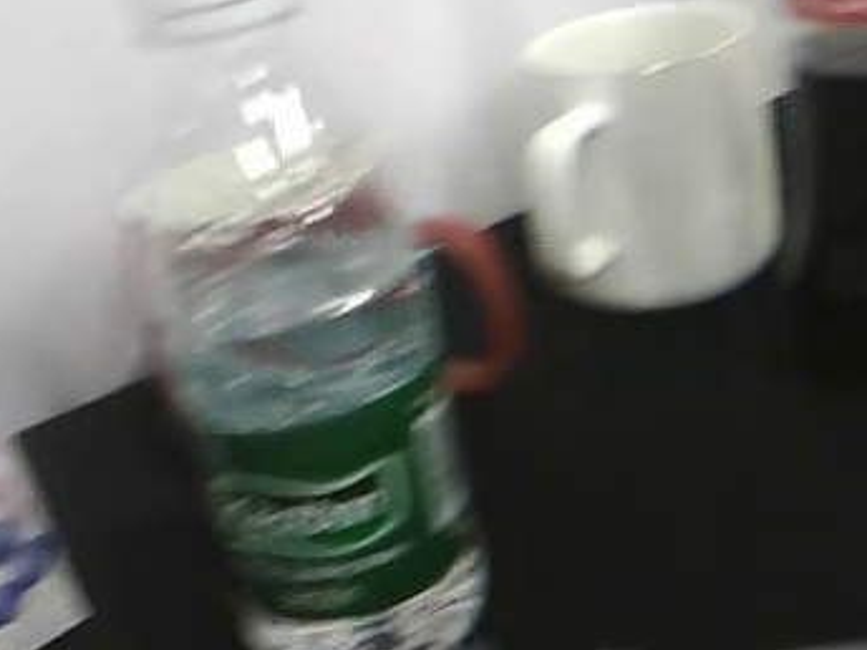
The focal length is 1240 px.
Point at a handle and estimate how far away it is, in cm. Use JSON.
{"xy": [578, 255], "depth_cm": 42.7}
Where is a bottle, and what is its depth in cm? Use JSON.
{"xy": [293, 298], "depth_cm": 24.9}
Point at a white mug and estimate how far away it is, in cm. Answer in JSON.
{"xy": [651, 172], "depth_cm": 42.7}
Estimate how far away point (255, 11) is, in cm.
23.3
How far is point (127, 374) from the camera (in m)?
0.456
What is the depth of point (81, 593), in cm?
34.6
